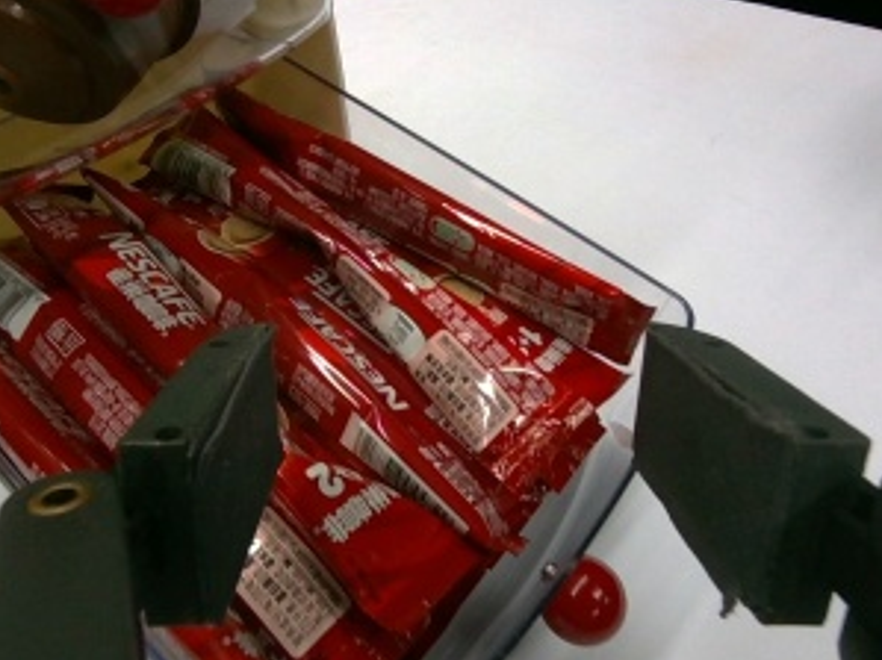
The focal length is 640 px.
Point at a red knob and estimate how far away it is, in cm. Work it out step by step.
Location: (588, 608)
Edge pixels: (566, 641), (612, 572)
Apparent size = √((612 − 566)² + (641 − 572)²) = 83 px
True size ≈ 1.6 cm
Depth = focal length × true size / apparent size = 640 × 1.6 / 83 = 12.3 cm
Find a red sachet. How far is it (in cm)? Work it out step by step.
Location: (373, 192)
Edge pixels: (413, 247), (441, 195)
Apparent size = √((441 − 413)² + (247 − 195)²) = 59 px
True size ≈ 1.6 cm
Depth = focal length × true size / apparent size = 640 × 1.6 / 59 = 17.4 cm
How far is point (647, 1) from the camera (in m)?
0.41
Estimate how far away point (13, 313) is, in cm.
14.7
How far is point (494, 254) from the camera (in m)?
0.16
